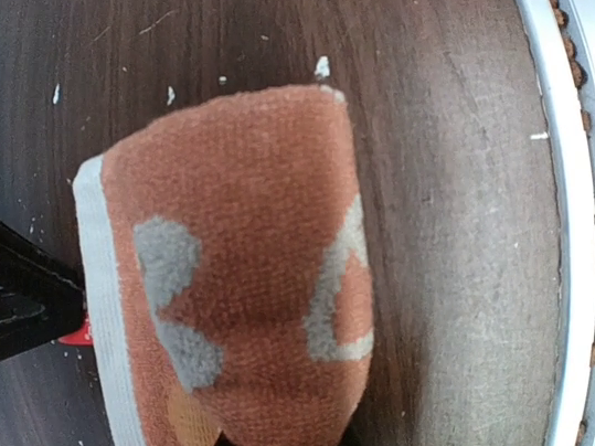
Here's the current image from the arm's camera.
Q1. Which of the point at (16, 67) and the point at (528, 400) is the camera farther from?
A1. point at (16, 67)

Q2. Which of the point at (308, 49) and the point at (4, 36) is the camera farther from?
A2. point at (4, 36)

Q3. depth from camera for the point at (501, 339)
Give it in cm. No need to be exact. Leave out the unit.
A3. 10

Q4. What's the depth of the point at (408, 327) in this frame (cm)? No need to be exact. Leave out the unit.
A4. 10

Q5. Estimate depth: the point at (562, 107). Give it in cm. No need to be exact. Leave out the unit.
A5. 9

